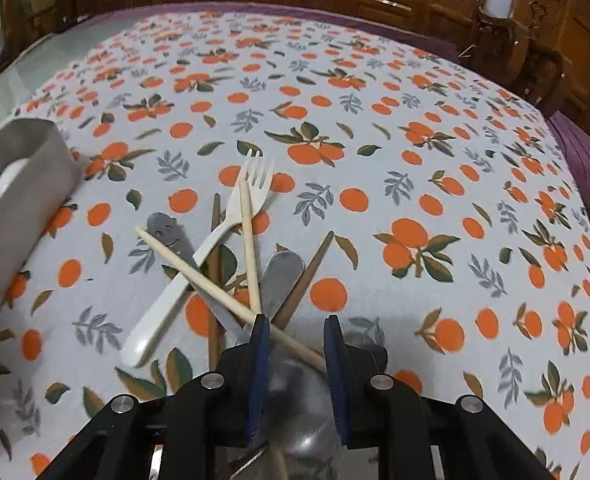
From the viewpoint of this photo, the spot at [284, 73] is 30.3 cm away.
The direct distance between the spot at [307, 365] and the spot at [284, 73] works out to 30.2 cm.
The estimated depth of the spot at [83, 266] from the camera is 15.9 cm.
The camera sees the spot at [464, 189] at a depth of 22.4 cm.
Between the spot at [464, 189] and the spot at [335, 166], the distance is 11.6 cm.
